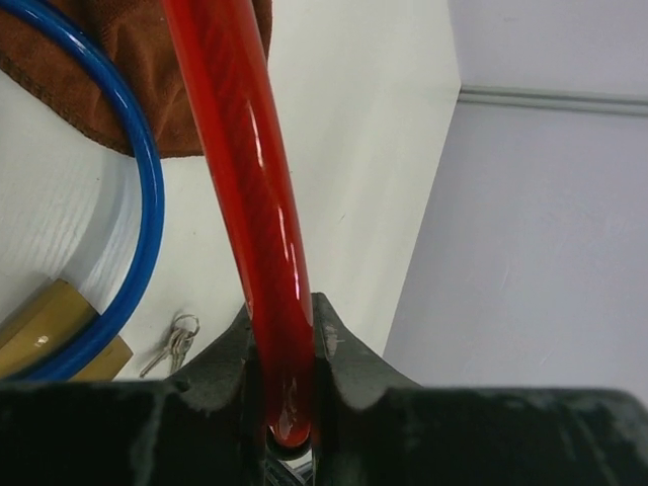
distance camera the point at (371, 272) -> Around 64.4 cm.
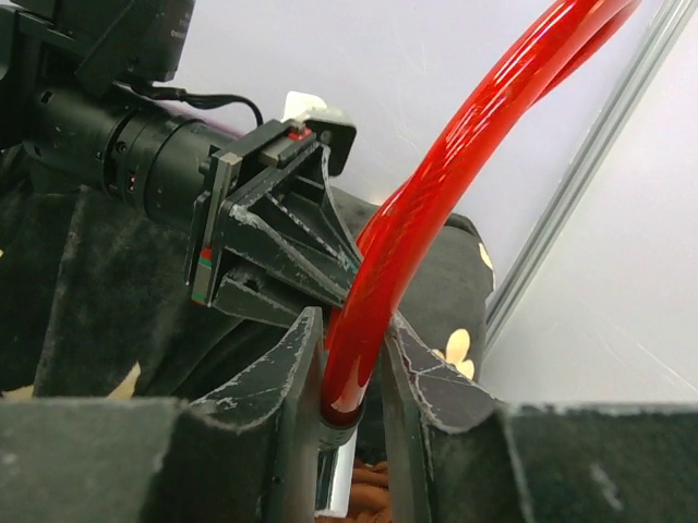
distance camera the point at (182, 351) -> Around 44.8 cm.
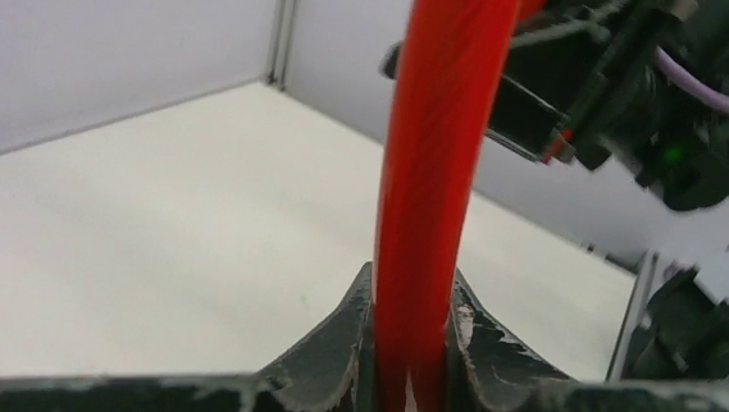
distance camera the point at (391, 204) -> Around 8.4 cm.
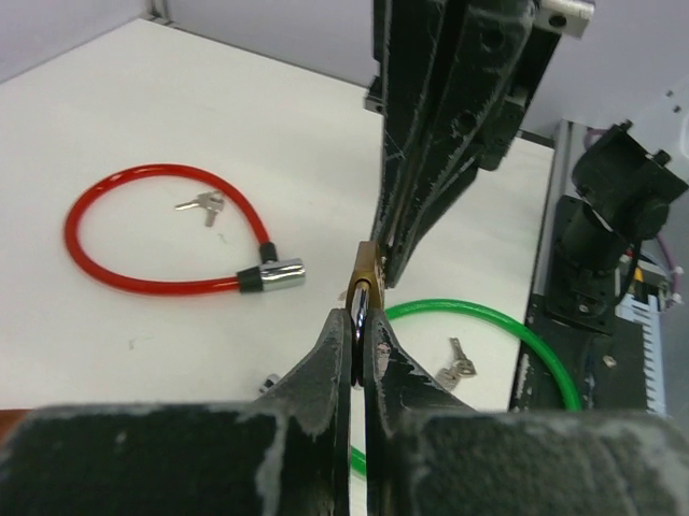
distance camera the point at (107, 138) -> Around 56.5 cm.
